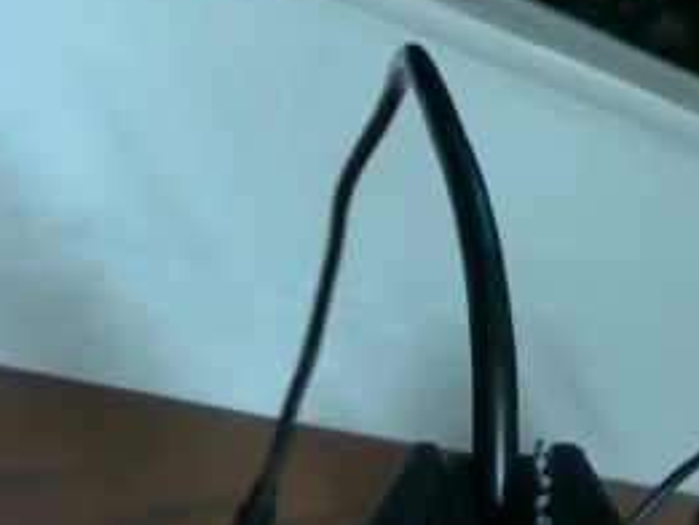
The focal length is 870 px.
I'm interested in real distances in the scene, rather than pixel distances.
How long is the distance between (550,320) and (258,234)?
22.8 cm

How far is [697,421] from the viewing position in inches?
29.77

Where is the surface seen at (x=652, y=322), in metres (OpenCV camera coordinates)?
(0.234, 0.048, 0.653)

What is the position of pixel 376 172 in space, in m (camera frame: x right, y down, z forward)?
(0.018, -0.055, 0.537)

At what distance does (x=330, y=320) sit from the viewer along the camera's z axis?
631 millimetres

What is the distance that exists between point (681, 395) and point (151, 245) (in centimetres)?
45.4

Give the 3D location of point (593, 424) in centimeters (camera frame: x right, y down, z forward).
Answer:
(21.2, 14.1, 74.7)

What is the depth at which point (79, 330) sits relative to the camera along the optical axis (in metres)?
0.623

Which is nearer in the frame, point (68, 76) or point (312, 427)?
point (68, 76)

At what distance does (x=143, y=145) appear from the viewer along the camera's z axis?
20.38 inches

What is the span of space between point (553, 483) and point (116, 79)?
1.462 ft

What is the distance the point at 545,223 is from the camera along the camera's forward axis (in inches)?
22.62

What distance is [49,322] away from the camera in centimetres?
61.7

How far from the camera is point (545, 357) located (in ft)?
2.224

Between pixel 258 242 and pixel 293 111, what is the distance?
0.344 feet

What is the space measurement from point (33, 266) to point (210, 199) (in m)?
0.121

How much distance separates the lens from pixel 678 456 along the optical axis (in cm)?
79.8

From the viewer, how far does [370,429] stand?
0.730 m

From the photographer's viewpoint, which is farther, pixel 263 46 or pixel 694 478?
pixel 694 478

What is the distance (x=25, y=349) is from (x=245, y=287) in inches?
6.12

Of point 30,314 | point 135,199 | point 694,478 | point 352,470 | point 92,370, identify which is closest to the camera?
point 135,199

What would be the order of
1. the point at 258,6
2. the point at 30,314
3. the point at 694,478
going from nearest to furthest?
the point at 258,6 → the point at 30,314 → the point at 694,478

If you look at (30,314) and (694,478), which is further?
(694,478)
